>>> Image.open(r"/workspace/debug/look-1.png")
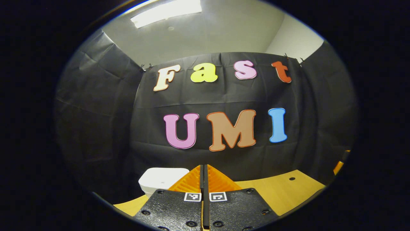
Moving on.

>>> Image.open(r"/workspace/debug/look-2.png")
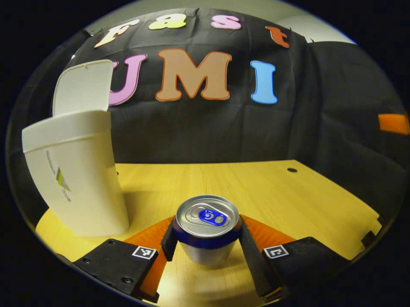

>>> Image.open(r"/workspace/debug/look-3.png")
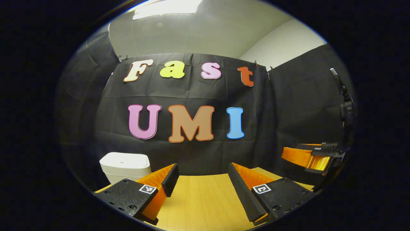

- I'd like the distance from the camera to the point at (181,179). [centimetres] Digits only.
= 57.0
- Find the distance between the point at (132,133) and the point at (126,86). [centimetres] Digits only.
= 47.5
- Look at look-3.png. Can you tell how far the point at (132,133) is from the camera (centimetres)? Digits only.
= 61.8
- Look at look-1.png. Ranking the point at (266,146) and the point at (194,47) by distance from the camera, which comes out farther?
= point at (194,47)
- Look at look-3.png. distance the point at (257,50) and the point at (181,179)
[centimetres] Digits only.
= 224.5
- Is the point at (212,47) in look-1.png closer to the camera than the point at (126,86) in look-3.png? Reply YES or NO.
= NO
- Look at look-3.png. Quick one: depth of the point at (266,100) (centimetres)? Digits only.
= 77.9
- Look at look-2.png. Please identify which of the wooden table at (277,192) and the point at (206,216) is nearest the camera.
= point at (206,216)
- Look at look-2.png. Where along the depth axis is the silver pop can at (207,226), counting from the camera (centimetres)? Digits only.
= 9.6
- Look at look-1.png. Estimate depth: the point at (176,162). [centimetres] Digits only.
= 69.3
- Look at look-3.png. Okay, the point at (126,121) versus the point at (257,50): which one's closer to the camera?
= point at (126,121)
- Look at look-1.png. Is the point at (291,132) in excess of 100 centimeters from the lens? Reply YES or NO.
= NO
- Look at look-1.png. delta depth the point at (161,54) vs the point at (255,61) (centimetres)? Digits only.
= 95.4
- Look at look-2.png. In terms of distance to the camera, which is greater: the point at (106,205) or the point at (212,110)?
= point at (212,110)
